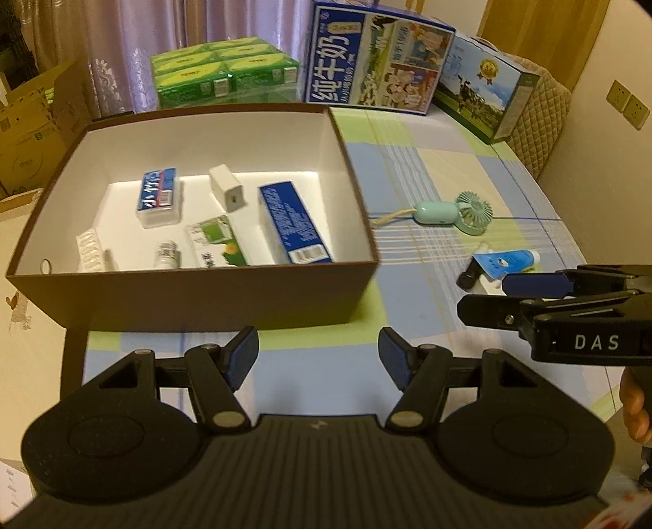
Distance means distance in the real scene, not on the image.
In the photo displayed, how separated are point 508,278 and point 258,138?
0.343m

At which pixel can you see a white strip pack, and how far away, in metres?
(89, 254), 0.275 metres

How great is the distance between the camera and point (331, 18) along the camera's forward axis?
0.411 m

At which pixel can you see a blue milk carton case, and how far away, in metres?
(376,68), 0.508 metres

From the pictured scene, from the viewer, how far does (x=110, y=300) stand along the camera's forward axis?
0.718 ft

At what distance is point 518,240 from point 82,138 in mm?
680

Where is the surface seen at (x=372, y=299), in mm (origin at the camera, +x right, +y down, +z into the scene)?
(60, 47, 344)

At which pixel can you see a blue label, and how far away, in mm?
[157,195], 349 mm

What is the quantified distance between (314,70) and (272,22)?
1002 mm

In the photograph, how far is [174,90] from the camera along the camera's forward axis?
1.335ft

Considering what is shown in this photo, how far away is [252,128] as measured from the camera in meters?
0.371

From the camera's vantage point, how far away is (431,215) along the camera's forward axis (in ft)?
1.332

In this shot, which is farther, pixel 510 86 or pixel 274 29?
pixel 274 29

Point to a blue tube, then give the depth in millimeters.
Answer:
(507, 259), 372 millimeters

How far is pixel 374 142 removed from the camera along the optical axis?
0.523 metres

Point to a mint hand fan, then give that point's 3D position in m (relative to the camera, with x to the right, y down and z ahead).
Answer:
(451,211), at (0.192, -0.069, 0.409)

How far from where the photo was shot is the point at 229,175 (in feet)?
1.210

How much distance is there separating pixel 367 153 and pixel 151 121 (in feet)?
1.147

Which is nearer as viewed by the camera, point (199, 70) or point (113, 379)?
point (113, 379)

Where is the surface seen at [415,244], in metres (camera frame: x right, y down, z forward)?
(0.130, -0.019, 0.399)

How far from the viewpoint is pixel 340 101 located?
0.568 m

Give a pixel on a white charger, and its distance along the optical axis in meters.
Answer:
(227, 192), 0.357 meters

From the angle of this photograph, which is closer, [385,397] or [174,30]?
[385,397]
